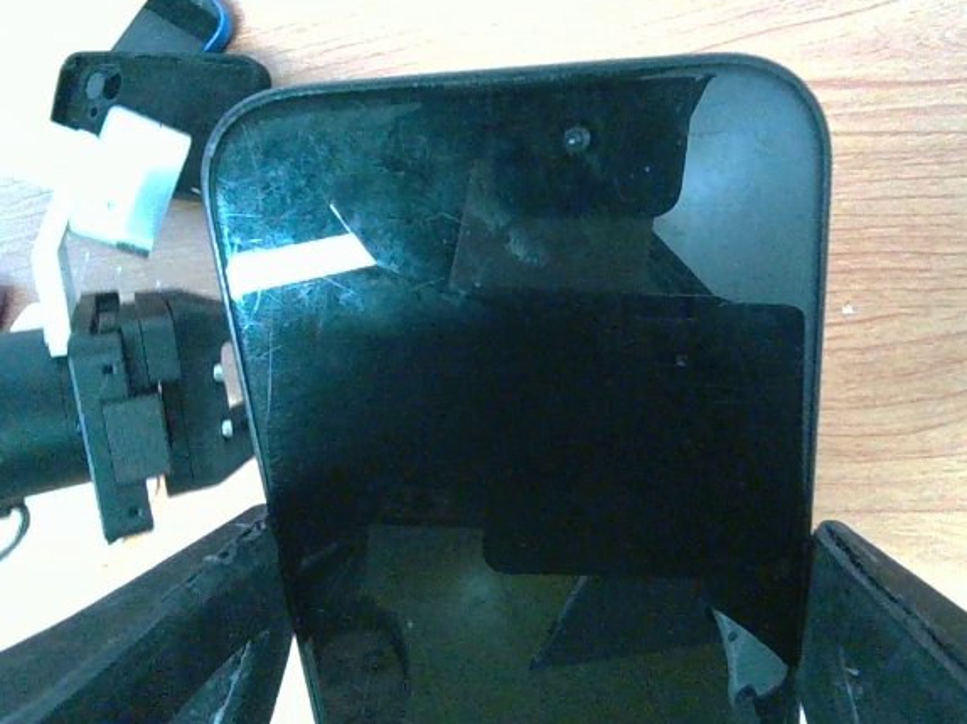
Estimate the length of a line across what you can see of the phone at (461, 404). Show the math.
Real span ≈ 7.0 cm
Edges: (251, 419), (817, 380)
Span in pixels = √((817 - 251)² + (419 - 380)²) = 567 px
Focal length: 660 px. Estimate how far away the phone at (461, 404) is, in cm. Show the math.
Distance = focal length × real span / span in pixels = 660 × 7.0 / 567 = 8.1 cm
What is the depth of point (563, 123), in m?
0.07
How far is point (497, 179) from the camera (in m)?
0.08
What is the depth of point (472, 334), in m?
0.08
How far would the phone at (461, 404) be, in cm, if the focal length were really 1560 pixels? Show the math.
Distance = focal length × real span / span in pixels = 1560 × 7.0 / 567 = 19.3 cm
